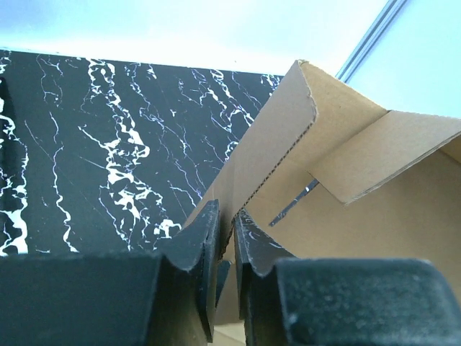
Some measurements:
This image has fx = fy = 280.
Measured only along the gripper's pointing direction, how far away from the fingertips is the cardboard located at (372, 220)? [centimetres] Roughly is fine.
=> 4 cm
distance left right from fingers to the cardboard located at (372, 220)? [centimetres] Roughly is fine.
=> right: 12 cm
